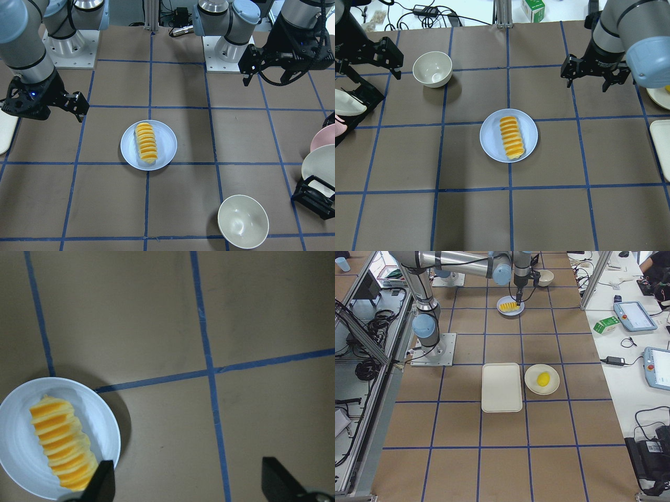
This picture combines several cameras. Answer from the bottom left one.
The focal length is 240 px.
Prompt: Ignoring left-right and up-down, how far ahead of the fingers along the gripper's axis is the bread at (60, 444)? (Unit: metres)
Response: about 0.186 meters

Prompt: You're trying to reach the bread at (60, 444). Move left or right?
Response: left

